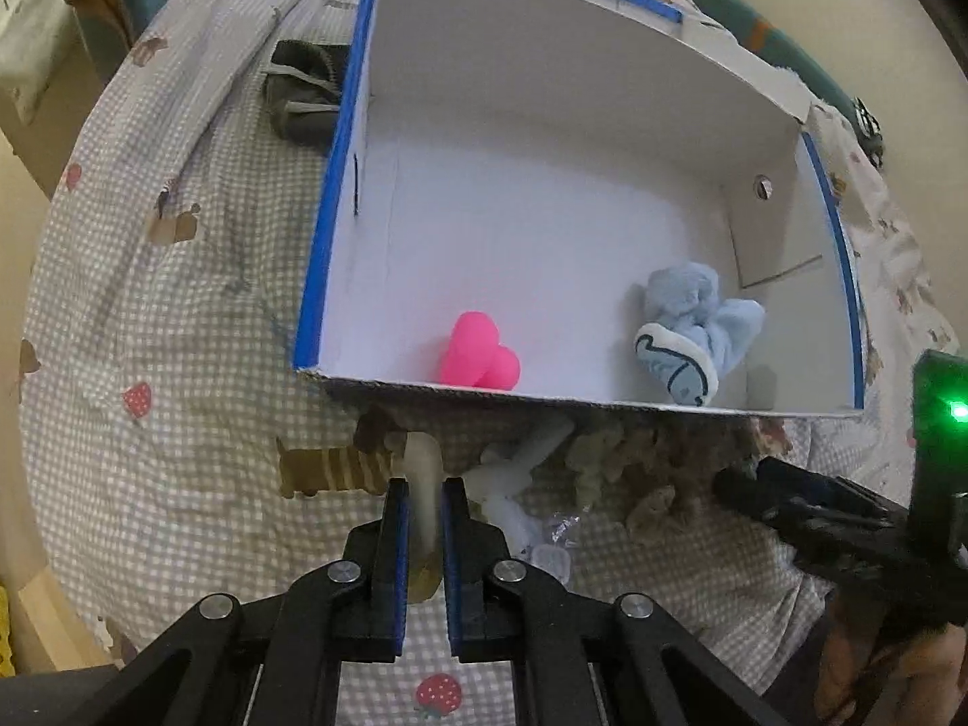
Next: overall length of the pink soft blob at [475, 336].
I make the pink soft blob at [475, 336] about 1.5in.
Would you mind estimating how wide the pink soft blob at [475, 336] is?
About 0.9in, judging by the image.
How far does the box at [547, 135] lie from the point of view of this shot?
10.6in or so.
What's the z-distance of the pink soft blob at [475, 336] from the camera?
About 7.9in.
